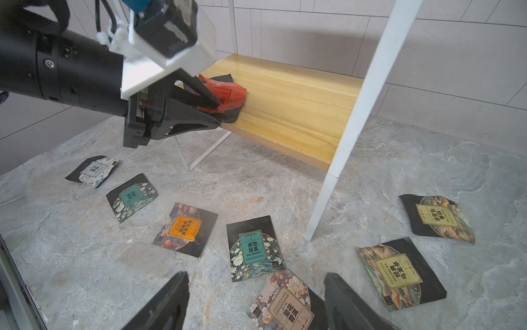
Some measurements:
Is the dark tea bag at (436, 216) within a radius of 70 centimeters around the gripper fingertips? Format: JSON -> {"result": true}
